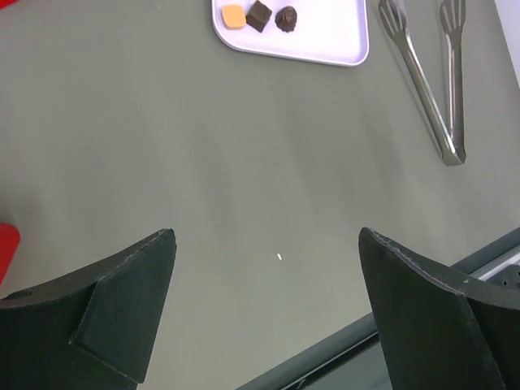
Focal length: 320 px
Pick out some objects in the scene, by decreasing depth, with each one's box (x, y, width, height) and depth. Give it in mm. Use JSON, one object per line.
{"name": "metal tongs", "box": [378, 0, 88, 166], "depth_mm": 493}
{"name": "white tray", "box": [212, 0, 157, 67], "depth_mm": 431}
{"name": "dark brown chocolate", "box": [275, 6, 22, 26], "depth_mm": 393}
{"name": "dark brown chocolate", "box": [246, 0, 26, 32], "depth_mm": 379}
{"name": "orange square candy", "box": [222, 5, 24, 24], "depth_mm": 372}
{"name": "red object", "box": [0, 223, 20, 61], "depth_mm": 267}

